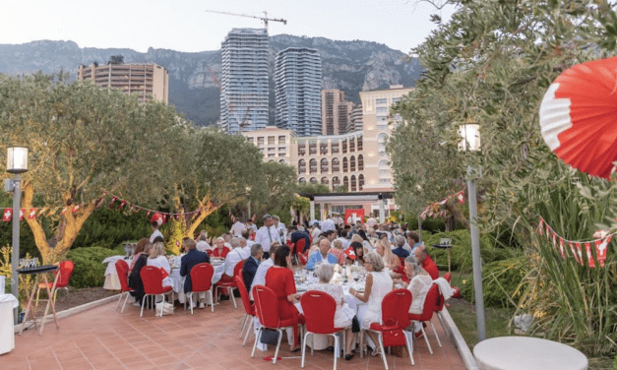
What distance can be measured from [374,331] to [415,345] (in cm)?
100

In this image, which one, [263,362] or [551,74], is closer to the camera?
[551,74]

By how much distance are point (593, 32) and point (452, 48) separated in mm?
936

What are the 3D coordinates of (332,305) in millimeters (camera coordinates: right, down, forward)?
(250, 1275, 4309)

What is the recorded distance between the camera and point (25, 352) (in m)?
5.11

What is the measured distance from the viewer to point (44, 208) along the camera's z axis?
8406 millimetres

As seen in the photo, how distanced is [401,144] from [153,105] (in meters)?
6.68

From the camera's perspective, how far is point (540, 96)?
2.31 meters

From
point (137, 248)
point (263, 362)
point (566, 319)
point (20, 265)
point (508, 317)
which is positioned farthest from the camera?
point (137, 248)

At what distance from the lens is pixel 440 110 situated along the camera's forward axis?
290 inches

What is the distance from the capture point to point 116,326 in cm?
632

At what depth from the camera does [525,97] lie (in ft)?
8.68

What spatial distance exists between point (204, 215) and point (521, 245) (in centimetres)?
1473

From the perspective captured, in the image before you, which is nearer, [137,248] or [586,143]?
[586,143]

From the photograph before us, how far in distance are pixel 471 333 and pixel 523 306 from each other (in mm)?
1285

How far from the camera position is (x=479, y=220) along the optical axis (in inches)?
119

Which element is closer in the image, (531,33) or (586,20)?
(586,20)

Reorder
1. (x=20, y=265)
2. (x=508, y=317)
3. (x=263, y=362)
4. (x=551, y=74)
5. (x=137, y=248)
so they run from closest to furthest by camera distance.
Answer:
1. (x=551, y=74)
2. (x=263, y=362)
3. (x=508, y=317)
4. (x=20, y=265)
5. (x=137, y=248)

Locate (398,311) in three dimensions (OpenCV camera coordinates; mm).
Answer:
(985, 1392, 4484)

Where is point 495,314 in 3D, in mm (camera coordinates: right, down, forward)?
(2800, 1938, 6102)

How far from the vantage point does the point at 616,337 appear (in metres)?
3.50

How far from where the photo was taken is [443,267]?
35.7ft

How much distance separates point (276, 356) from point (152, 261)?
3.52 meters
